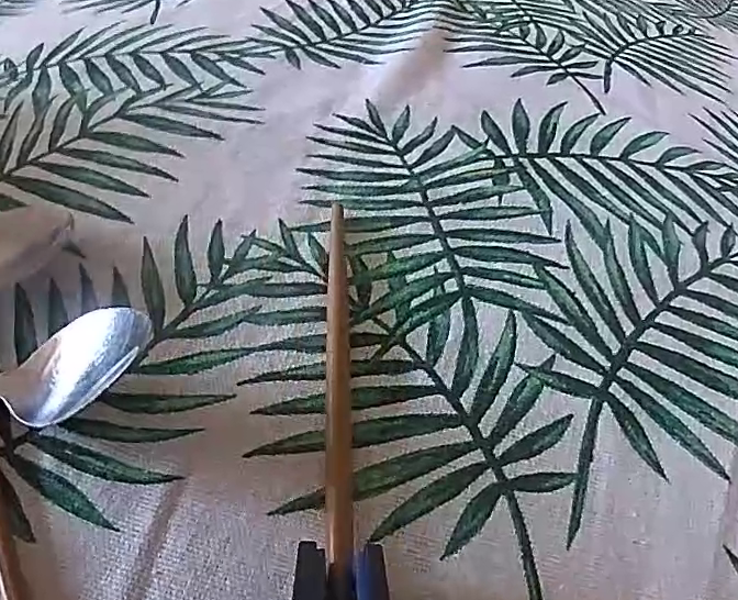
Between the long brown wooden chopstick at pixel x=339, y=403 and the spot at pixel x=326, y=144, the one lying at greater depth is the spot at pixel x=326, y=144.
The camera is separated from the palm-leaf tablecloth at pixel x=674, y=371 by 169 mm.
The actual distance between the palm-leaf tablecloth at pixel x=674, y=371 and the long brown wooden chopstick at pixel x=339, y=403 is close to 91 mm.
The camera sees the spot at pixel x=623, y=248 at a depth of 200 mm.
